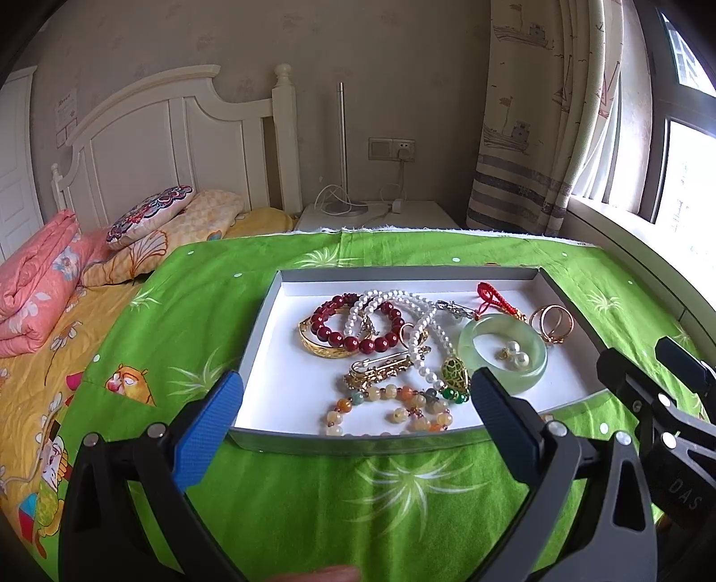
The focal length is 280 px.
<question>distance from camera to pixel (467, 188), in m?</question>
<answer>1.009 m</answer>
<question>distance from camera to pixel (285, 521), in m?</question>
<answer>0.112 m</answer>
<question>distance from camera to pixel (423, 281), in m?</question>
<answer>0.278 m</answer>
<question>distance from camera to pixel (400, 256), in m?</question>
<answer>0.353 m</answer>
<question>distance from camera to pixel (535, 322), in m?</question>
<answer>0.237 m</answer>
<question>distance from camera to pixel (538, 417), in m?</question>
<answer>0.068 m</answer>
